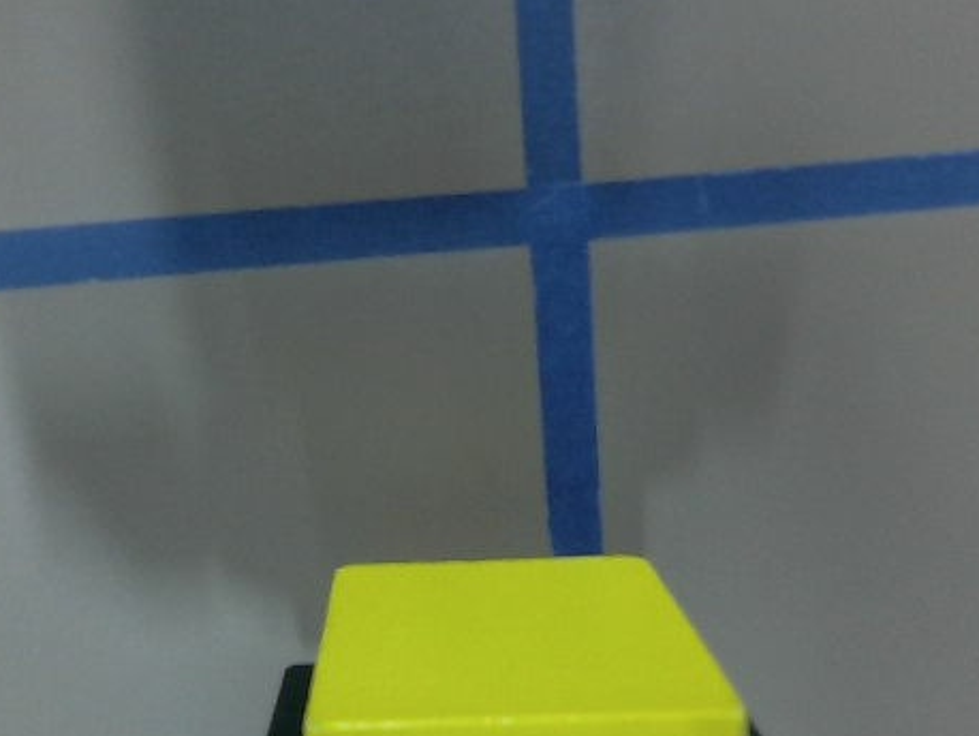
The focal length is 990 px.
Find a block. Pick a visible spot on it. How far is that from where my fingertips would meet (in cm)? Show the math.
Where the fingertips would meet: pixel (499, 717), depth ≈ 16.0 cm
Block: pixel (529, 715), depth ≈ 11.3 cm
Forward = object depth − fingertip depth = 11.3 − 16.0 = -4.7 cm
Right of the fingertips ≈ 0.0 cm
Down from the fingertips ≈ -1.7 cm
Total distance = √(forward² + right² + down²) = √((-4.7)² + 0.0² + (-1.7)²) = 5.0 cm
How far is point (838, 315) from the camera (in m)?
0.181
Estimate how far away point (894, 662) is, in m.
0.193
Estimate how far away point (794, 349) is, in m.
0.181
